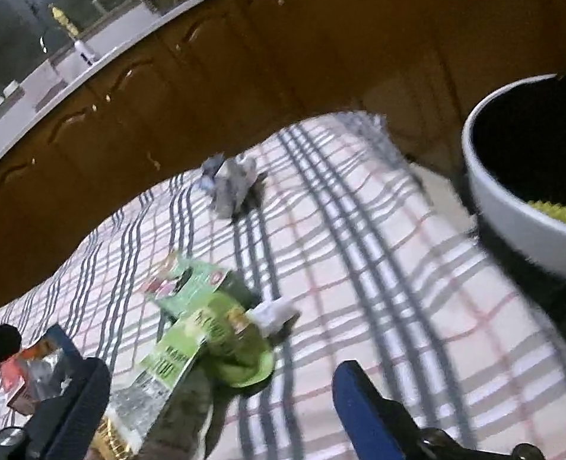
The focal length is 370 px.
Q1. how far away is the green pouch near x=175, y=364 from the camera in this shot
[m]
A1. Close to 0.18 m.

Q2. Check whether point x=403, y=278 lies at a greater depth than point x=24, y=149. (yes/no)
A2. No.

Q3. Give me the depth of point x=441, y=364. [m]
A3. About 0.15 m.

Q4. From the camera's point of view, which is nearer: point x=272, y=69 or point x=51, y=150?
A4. The nearer one is point x=51, y=150.

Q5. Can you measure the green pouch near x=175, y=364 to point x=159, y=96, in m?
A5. Roughly 1.43 m in a straight line.

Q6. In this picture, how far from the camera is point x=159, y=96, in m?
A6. 1.39 m, roughly.

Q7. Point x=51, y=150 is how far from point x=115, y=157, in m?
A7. Looks like 0.29 m.

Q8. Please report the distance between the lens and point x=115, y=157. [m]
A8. Roughly 1.42 m from the viewpoint.

